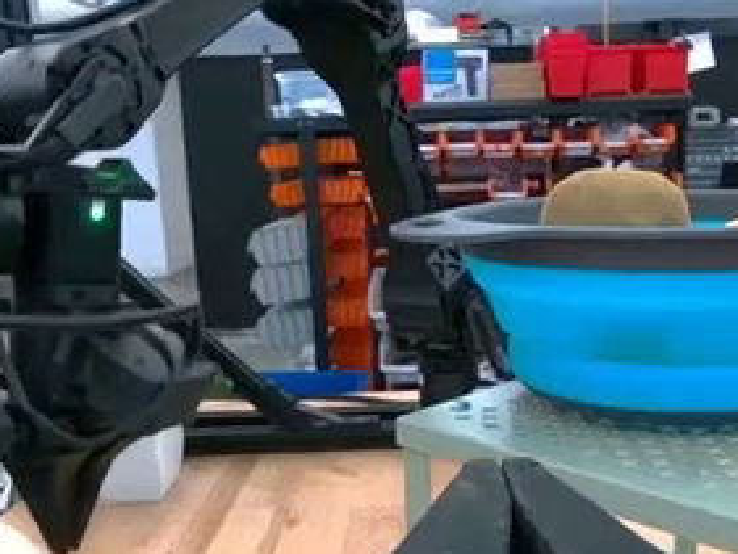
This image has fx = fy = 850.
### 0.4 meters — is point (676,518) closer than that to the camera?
yes

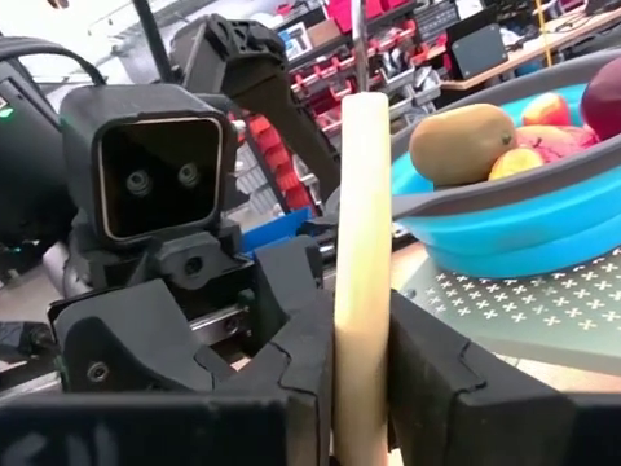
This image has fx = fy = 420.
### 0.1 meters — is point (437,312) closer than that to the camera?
no

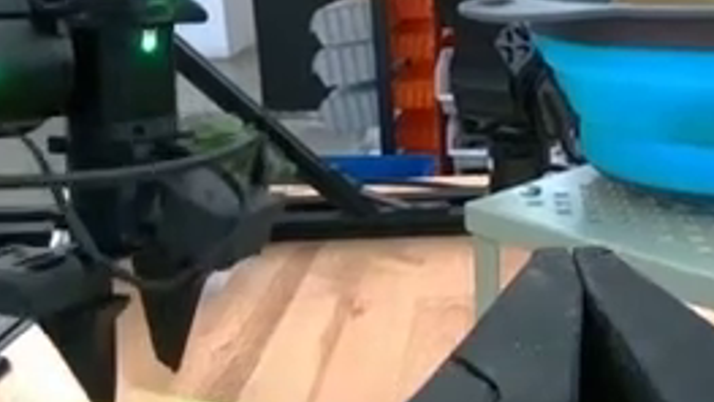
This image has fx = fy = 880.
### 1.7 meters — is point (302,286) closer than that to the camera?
yes

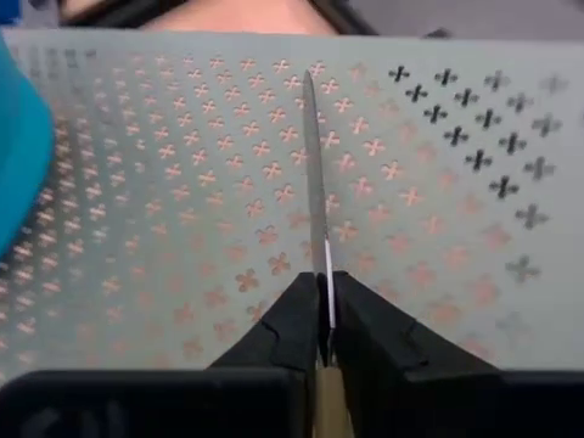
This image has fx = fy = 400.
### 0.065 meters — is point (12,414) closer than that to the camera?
yes

